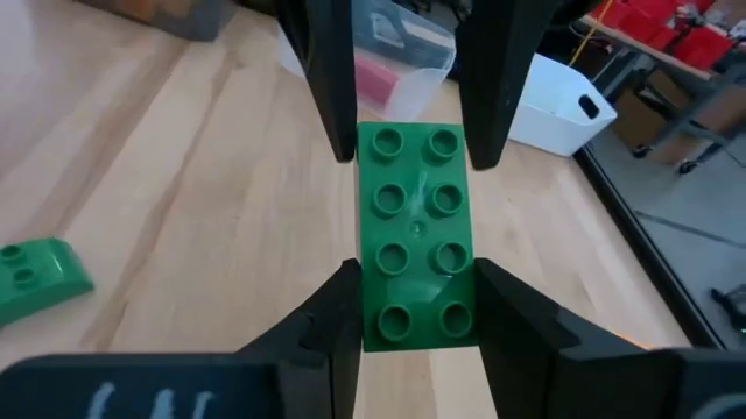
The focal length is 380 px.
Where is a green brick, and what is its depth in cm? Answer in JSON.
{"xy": [413, 191], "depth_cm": 9.7}
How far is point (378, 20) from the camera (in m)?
0.503
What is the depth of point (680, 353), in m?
0.038
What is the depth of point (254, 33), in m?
0.434
